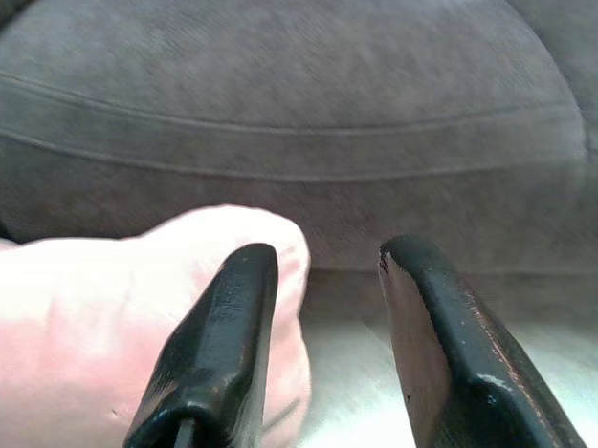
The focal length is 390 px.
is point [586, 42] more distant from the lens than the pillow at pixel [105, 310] Yes
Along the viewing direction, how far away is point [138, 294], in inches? Around 11.0in.
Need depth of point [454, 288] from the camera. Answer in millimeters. I'd estimate 70mm.
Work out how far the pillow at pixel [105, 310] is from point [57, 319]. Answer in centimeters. About 3.3cm, straight-line.
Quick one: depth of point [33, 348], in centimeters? That's 26.6cm.
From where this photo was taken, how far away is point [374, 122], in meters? The camera is 0.299m from point [374, 122].
